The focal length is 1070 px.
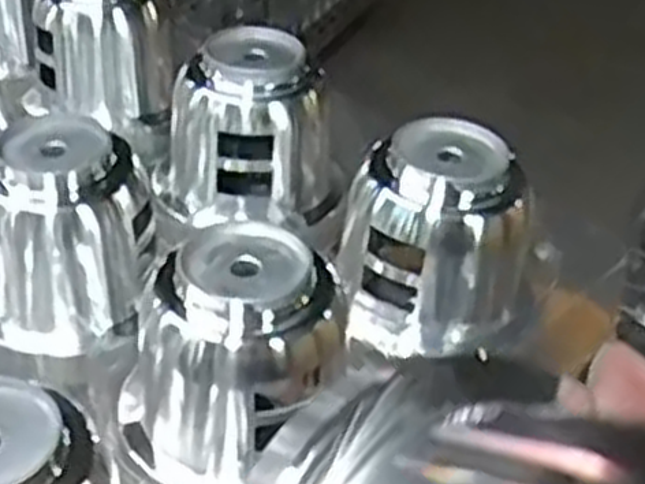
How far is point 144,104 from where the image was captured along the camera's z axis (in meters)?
0.560

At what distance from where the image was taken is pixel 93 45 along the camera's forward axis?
542 millimetres

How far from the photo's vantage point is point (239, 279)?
34.9cm

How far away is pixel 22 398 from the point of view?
0.304m

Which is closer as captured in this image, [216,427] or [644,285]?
[216,427]

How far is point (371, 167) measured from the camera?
1.394ft

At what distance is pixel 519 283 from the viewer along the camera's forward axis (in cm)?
46.0

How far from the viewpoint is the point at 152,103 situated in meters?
0.561

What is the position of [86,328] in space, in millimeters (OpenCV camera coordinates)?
(-96, 35, 429)

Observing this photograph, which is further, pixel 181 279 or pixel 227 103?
pixel 227 103

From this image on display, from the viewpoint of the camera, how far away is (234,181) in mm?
479

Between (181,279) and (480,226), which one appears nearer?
(181,279)

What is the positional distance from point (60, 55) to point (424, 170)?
228mm

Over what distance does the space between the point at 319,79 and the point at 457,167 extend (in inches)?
4.00

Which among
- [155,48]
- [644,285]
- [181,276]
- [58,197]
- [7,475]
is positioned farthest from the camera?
[644,285]

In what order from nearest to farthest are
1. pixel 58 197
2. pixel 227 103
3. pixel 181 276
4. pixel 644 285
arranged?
1. pixel 181 276
2. pixel 58 197
3. pixel 227 103
4. pixel 644 285

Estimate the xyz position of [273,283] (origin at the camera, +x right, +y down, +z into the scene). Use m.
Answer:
(-0.016, 0.014, 0.350)

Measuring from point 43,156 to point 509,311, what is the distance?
201mm

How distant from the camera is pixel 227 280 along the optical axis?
349 mm

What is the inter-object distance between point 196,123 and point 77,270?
9.5cm

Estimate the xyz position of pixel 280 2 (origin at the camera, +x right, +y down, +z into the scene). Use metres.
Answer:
(-0.103, -0.592, 2.657)

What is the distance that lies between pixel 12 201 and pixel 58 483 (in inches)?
5.26

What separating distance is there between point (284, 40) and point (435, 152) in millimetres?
108
